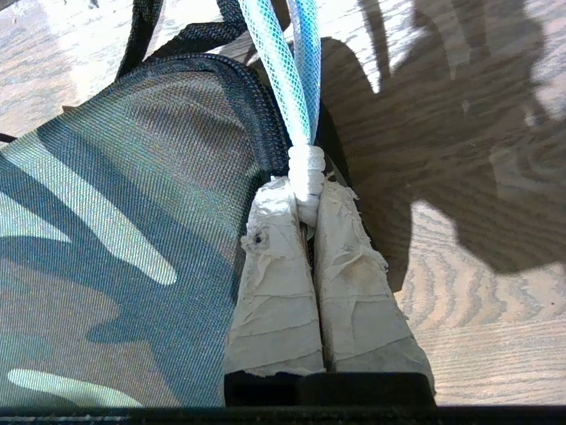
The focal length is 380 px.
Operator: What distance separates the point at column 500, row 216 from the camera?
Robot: 289 millimeters
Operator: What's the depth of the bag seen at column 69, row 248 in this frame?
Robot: 172 millimeters
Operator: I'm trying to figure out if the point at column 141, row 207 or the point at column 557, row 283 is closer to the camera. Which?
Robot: The point at column 141, row 207
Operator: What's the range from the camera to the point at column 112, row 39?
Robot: 305 millimeters
